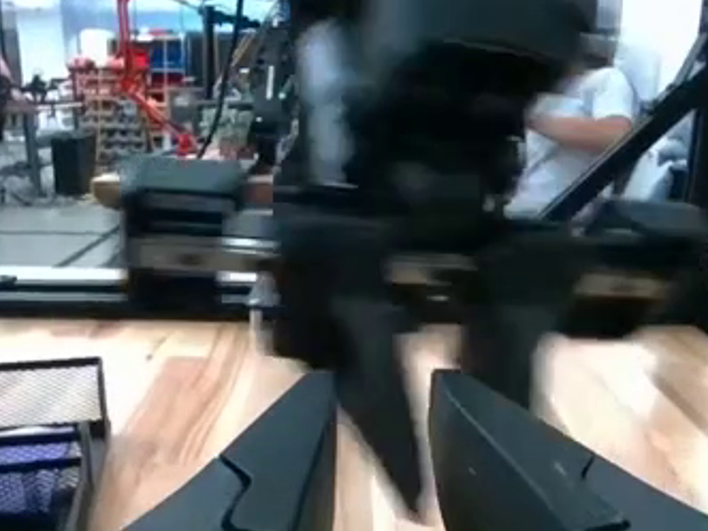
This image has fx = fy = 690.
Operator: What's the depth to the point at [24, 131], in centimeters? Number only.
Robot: 503.5
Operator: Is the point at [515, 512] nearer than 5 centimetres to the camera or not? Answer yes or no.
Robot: no
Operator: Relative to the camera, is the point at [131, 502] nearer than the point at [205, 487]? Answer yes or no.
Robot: no
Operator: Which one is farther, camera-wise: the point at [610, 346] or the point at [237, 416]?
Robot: point at [610, 346]
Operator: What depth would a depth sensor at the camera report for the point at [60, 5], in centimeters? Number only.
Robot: 481.5
